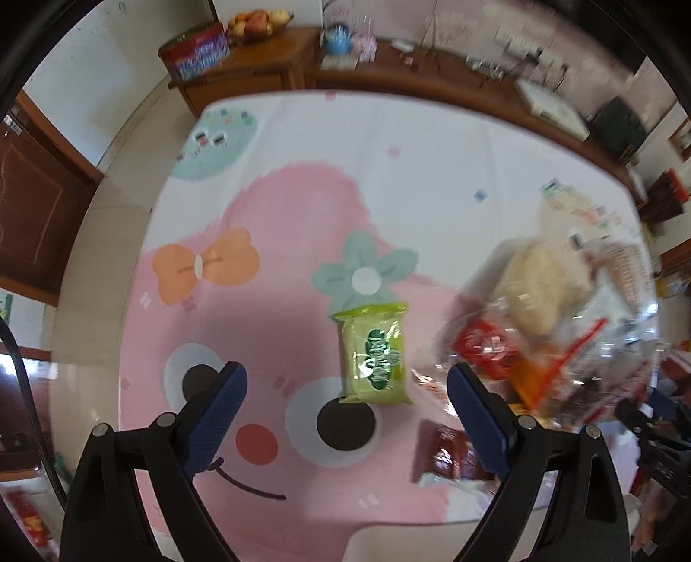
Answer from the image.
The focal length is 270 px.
depth from camera for the green packet @ column 375, row 353
0.16 m

Calculate the distance from the green packet @ column 375, row 353 to the spot at pixel column 343, row 362.
0.03 m

Compared with the spot at pixel column 241, row 161, is the spot at pixel column 350, row 433 closer to the camera?
yes

